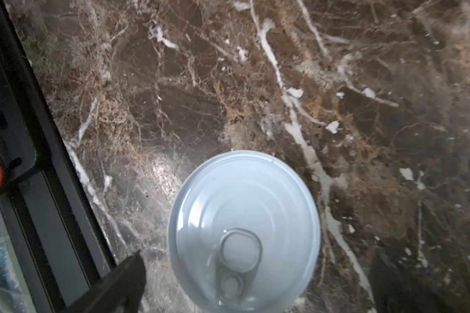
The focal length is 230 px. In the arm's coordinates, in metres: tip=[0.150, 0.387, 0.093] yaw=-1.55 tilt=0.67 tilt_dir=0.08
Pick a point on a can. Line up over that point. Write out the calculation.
Can: pixel (242, 233)
Where the gripper would land: (258, 252)
Gap right in the image ≈ -0.008 m
Gap up in the image ≈ 0.008 m
Image right, in the arm's axes = (cos(yaw), sin(yaw)) = (cos(-1.55), sin(-1.55)) = (0.021, -1.000)
Image up, in the arm's axes = (-sin(yaw), cos(yaw)) = (1.000, 0.021)
Move = gap right × image right + gap up × image up = -0.008 × (0.021, -1.000) + 0.008 × (1.000, 0.021) = (0.008, 0.008) m
Goal = tip + move = (0.150, 0.387) + (0.008, 0.008) = (0.158, 0.395) m
Length of the move = √(0.008² + 0.008²) = 0.011 m
Lined up already (within 0.02 m)? 0.011 < 0.02, so yes
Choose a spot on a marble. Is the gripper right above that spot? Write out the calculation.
Marble: pixel (395, 71)
Where the gripper would land: (258, 252)
Gap right in the image ≈ 0.108 m
Gap up in the image ≈ 0.114 m
Image right, in the arm's axes = (cos(yaw), sin(yaw)) = (cos(-1.55), sin(-1.55)) = (0.021, -1.000)
Image up, in the arm's axes = (-sin(yaw), cos(yaw)) = (1.000, 0.021)
Move = gap right × image right + gap up × image up = 0.108 × (0.021, -1.000) + 0.114 × (1.000, 0.021) = (0.116, -0.106) m
Goal = tip + move = (0.150, 0.387) + (0.116, -0.106) = (0.266, 0.281) m
Length of the move = √(0.116² + (-0.106)²) = 0.157 m
Lined up (within 0.02 m)? 0.157 ≥ 0.02, so no
